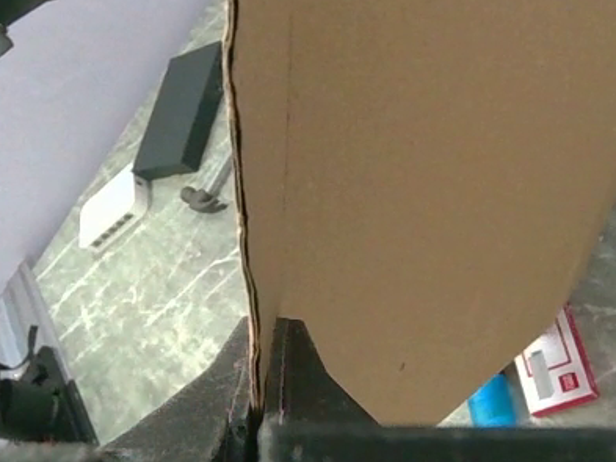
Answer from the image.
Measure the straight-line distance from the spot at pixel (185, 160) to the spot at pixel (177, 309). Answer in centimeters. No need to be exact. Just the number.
17
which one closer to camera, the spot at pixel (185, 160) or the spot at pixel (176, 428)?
spot at pixel (176, 428)
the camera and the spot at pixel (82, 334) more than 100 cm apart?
no
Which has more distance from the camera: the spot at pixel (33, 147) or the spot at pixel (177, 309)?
spot at pixel (33, 147)
